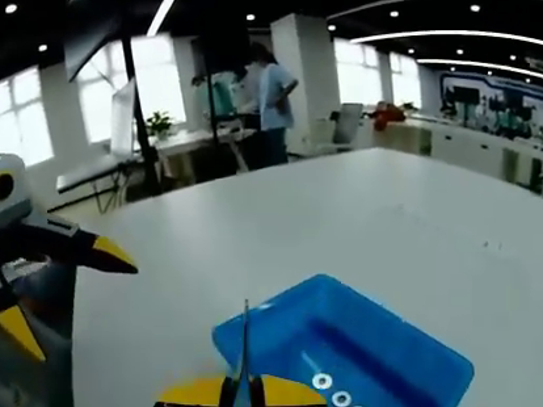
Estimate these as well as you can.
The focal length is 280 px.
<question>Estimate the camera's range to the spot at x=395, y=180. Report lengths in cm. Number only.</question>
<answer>69.1</answer>
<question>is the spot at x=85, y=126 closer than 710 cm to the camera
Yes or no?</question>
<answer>Yes.</answer>
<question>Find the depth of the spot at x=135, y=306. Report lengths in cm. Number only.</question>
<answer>29.0</answer>
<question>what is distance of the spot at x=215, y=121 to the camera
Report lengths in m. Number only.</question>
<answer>1.751</answer>
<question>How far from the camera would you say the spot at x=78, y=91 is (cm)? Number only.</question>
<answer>304.4</answer>
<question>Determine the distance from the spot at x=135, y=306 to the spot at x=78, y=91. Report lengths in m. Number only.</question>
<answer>4.171</answer>
